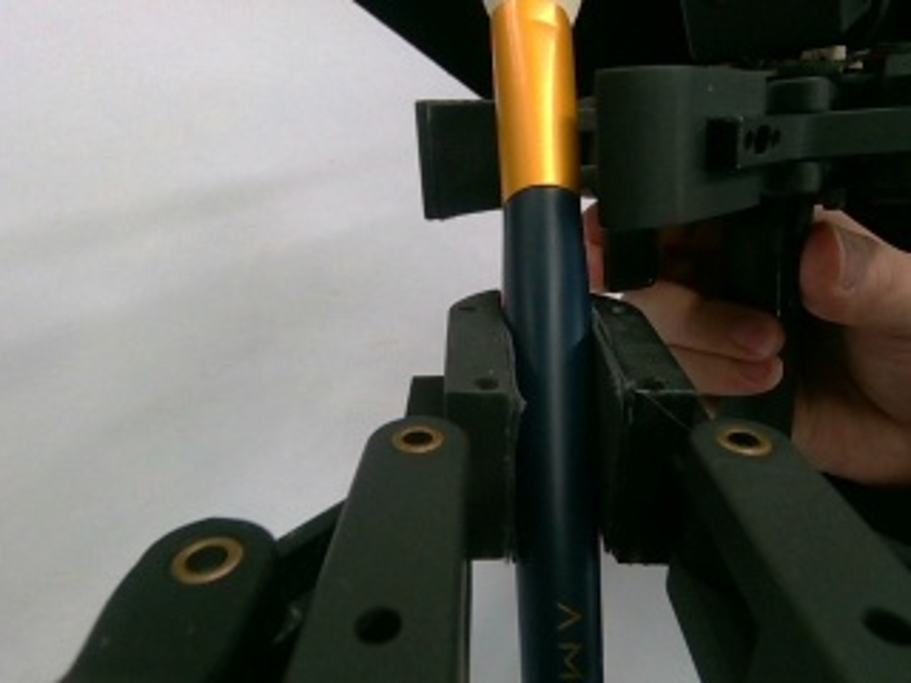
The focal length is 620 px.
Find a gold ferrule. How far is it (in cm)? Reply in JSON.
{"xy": [522, 38], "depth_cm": 10.2}
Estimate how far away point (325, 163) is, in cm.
34.8
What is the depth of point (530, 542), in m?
0.086
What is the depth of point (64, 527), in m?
0.168
